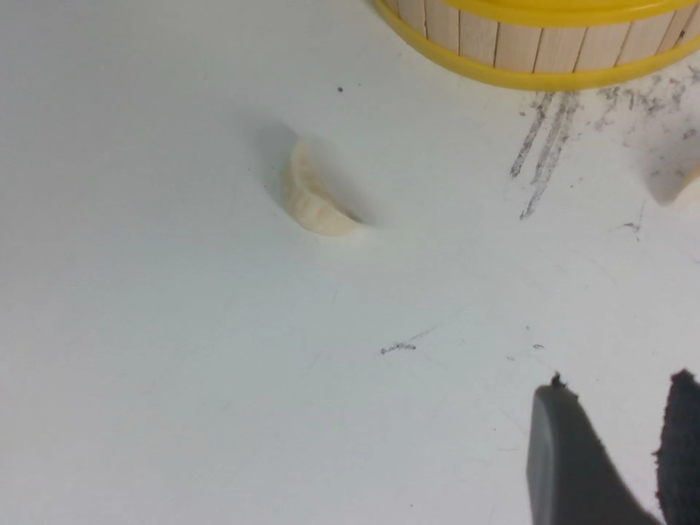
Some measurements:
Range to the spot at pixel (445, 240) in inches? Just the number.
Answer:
12.5
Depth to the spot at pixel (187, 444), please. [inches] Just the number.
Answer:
12.2
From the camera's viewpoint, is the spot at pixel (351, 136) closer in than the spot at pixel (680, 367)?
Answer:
no
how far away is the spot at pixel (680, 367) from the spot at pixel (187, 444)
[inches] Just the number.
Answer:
8.9
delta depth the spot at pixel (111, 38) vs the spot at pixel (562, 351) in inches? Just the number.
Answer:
3.3
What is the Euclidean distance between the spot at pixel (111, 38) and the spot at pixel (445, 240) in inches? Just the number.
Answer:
8.8
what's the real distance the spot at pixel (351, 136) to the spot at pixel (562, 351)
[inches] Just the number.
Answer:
5.8
